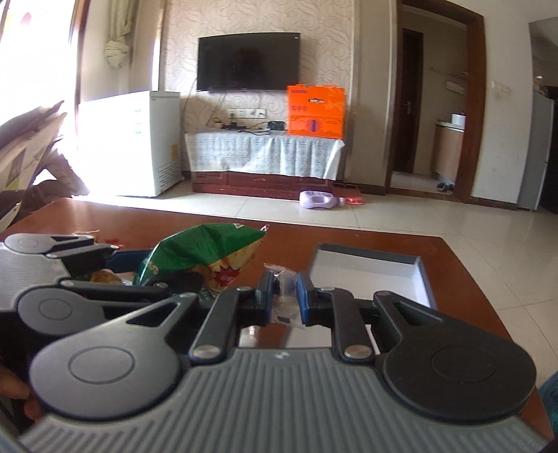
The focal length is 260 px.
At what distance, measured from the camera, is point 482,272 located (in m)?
1.150

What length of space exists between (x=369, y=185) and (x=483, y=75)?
5.795 feet

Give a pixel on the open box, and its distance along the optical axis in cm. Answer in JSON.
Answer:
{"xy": [369, 275], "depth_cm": 37.8}

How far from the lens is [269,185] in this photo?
203.4 centimetres

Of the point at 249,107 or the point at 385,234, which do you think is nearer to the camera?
the point at 385,234

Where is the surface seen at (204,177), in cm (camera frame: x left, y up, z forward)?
(65.3, 31.3, 208.2)

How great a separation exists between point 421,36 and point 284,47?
7.900ft

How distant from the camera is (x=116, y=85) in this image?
7.182 feet

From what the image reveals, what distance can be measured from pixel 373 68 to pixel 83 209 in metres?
2.282

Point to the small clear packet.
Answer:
(284, 296)

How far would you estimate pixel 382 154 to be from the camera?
7.201ft

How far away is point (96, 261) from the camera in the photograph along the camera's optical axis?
16.5 cm

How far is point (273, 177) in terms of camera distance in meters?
2.001

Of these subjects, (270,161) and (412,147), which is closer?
(270,161)

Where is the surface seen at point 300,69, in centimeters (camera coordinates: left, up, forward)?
(-14.8, 128.9, 203.4)

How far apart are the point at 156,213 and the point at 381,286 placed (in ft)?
1.705

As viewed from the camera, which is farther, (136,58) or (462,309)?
(136,58)

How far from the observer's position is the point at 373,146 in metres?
2.180

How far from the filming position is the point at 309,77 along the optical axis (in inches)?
80.69
